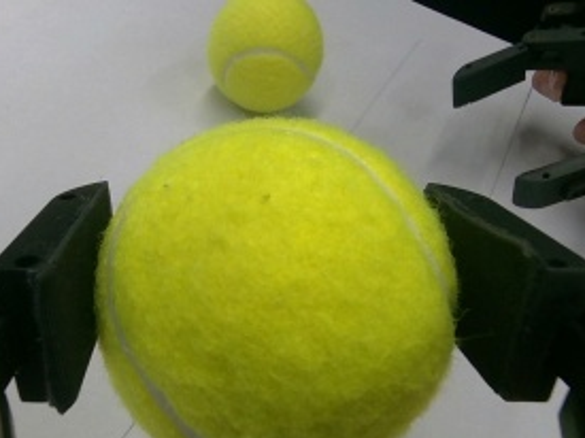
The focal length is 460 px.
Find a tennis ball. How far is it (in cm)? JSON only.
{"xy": [275, 288], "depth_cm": 7.1}
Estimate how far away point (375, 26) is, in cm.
37.4
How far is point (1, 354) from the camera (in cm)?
7.6
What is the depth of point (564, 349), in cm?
7.8
